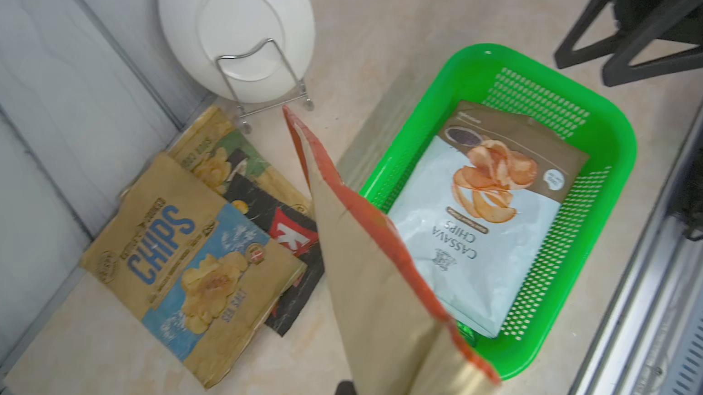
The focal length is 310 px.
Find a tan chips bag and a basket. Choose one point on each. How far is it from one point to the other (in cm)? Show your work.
Tan chips bag: pixel (189, 263), depth ≈ 44.1 cm
Basket: pixel (489, 74), depth ≈ 44.2 cm
Gap in the image plane ≈ 50.5 cm
Depth gap = 44.2 - 44.1 = 0.1 cm
Distance = √(gap in the image plane² + depth gap²) = √(50.5² + 0.1²) = 50.5 cm
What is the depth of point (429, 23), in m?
0.544
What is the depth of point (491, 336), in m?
0.380
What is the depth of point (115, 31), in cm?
38.5
